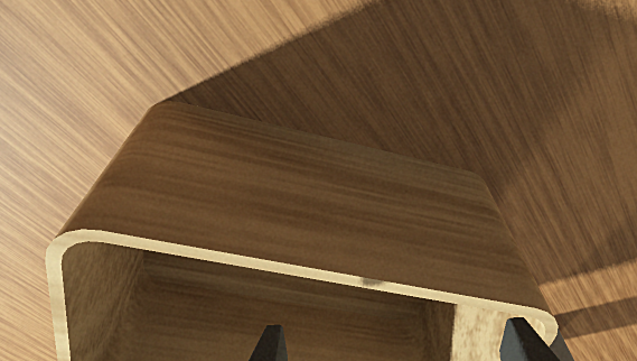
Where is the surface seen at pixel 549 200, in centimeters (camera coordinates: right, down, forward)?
(11.0, 0.9, 21.3)

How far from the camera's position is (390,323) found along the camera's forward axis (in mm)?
251

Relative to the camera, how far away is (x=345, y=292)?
0.798 ft

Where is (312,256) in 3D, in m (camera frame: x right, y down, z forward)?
(-0.001, 0.022, 0.133)

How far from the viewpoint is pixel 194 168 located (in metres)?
0.154

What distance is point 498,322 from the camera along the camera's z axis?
173mm

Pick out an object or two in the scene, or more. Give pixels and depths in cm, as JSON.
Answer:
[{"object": "bin", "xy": [300, 219], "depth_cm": 14.6}]

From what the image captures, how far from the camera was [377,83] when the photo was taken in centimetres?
18.4

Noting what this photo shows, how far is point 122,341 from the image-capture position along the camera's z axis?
8.01 inches

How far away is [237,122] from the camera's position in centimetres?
18.8

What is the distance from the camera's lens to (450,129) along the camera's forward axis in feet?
0.638
